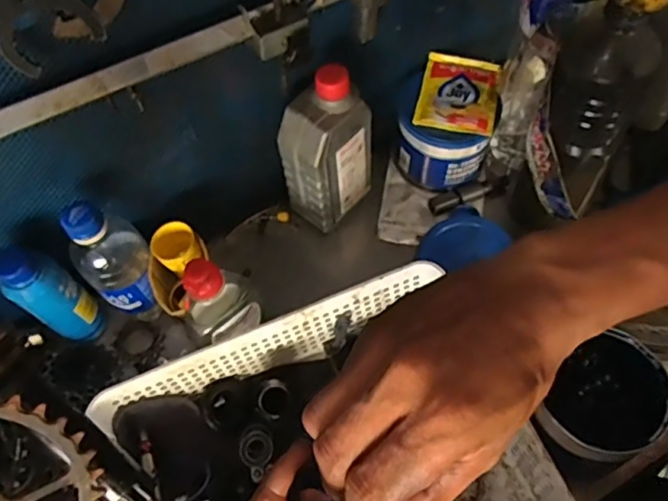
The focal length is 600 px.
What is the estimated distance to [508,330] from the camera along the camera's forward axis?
0.264m

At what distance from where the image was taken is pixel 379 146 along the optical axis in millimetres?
684

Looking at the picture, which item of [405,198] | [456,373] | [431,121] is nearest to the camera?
[456,373]

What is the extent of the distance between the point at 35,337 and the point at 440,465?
0.498 metres

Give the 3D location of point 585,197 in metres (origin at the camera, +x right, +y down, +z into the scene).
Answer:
(0.238, -0.050, 0.567)

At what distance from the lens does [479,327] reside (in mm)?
264

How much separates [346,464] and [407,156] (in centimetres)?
44.1

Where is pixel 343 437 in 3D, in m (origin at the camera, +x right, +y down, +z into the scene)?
(0.004, 0.079, 0.254)

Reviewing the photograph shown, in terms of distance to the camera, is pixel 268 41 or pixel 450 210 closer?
pixel 268 41

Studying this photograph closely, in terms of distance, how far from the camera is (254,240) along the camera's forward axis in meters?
0.655

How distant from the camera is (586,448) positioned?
44.1 centimetres

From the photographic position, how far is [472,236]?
0.635m

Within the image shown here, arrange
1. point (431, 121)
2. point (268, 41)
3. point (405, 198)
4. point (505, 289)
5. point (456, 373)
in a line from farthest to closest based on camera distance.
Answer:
point (405, 198) > point (431, 121) > point (268, 41) > point (505, 289) > point (456, 373)

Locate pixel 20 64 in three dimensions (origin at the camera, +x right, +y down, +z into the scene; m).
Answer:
(-0.204, -0.121, 0.390)

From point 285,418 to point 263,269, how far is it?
0.596 ft

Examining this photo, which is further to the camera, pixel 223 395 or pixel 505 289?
pixel 223 395

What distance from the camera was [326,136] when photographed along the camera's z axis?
526 millimetres

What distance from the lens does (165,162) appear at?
54.1 cm

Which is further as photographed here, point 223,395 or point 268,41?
point 223,395

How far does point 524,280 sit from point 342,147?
12.22 inches

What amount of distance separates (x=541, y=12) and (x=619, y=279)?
0.299m

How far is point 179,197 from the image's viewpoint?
0.578 m

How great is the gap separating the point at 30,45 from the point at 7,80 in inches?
1.19
